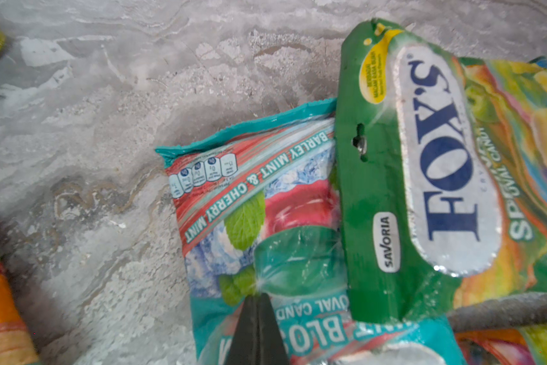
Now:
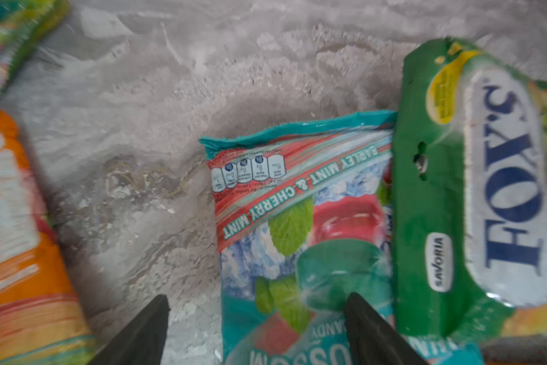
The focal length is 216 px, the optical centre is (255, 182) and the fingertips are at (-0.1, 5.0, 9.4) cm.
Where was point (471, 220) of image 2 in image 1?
[411, 194]
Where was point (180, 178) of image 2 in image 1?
[130, 192]
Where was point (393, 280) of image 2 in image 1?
[346, 265]
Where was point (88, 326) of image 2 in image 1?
[36, 355]
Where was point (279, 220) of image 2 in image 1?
[233, 218]
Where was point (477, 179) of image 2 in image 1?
[412, 153]
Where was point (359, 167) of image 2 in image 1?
[309, 155]
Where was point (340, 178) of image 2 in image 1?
[289, 168]
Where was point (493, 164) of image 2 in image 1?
[425, 136]
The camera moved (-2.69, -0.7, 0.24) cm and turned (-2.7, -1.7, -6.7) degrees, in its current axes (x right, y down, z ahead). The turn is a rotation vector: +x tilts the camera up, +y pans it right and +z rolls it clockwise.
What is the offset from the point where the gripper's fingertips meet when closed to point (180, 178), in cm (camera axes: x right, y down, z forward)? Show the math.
Same point in image 1: (130, 192)
Lens distortion: small
Without the rotation = (130, 192) rotated by (2.7, 1.7, 6.7) degrees = (139, 168)
Disparity in x = 139 - 180 = -41 px
Pixels from centre = 139 - 255 = -116 px
Depth = (focal length · move right - pixels from centre · move ahead) / disparity = (216 · (-2.69) - (-116) · 0.24) / (-41) = (-581.04 - (-27.84)) / (-41) = -553.2 / (-41) = 13.5 cm
Right of the camera = (x - centre x) · depth / focal length = (180 - 255) · 13.5 / 216 = -4.7 cm
Down from the camera = (y - centre y) · depth / focal length = (178 - 182) · 13.5 / 216 = -0.2 cm
Offset = (right, down, depth) - fingertips = (-4.7, -0.2, 13.5) - (-0.1, 5.0, 9.4) = (-4.6, -5.2, 4.1) cm
Is that point where the fingertips would close? no
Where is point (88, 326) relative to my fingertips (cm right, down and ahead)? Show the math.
Same point in image 1: (36, 355)
Lens distortion: small
Without the rotation = (36, 355) rotated by (2.7, 1.7, 6.7) degrees = (39, 310)
Disparity in x = 39 - 88 = -49 px
Pixels from centre = 39 - 255 = -216 px
Depth = (focal length · move right - pixels from centre · move ahead) / disparity = (216 · (-2.69) - (-216) · 0.24) / (-49) = (-581.04 - (-51.84)) / (-49) = -529.2 / (-49) = 10.8 cm
Right of the camera ≈ -8.4 cm
Down from the camera ≈ 6.8 cm
Offset = (right, down, depth) - fingertips = (-8.4, 6.8, 10.8) - (-0.1, 5.0, 9.4) = (-8.3, 1.8, 1.4) cm
Is that point where the fingertips would close? no
